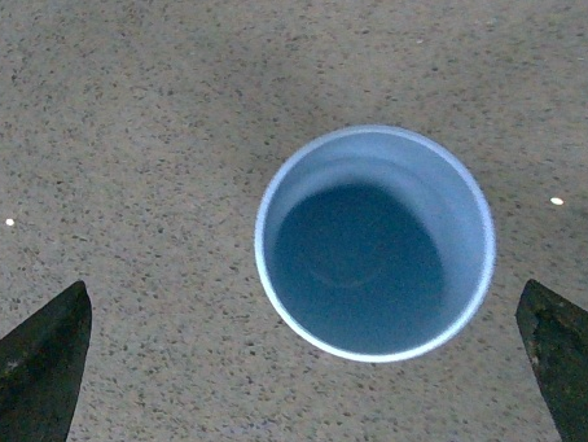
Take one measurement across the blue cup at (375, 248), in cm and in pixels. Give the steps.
True size ≈ 7.9 cm
Edges: (375, 126), (375, 362)
Apparent size = 362 − 126 = 236 px
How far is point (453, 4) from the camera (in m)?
0.290
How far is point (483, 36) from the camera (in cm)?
28.6
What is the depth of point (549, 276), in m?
0.263
